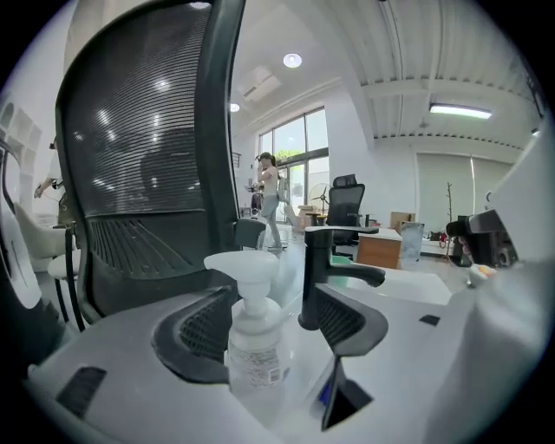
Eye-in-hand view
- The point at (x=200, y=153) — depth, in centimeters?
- That's 12.1cm.
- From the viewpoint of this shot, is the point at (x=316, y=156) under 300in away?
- Yes
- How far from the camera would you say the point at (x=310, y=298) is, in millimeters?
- 182mm or so.
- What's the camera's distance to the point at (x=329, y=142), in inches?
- 133.9in.
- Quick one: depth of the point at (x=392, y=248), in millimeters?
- Estimated at 901mm.
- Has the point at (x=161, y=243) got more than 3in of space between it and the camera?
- Yes
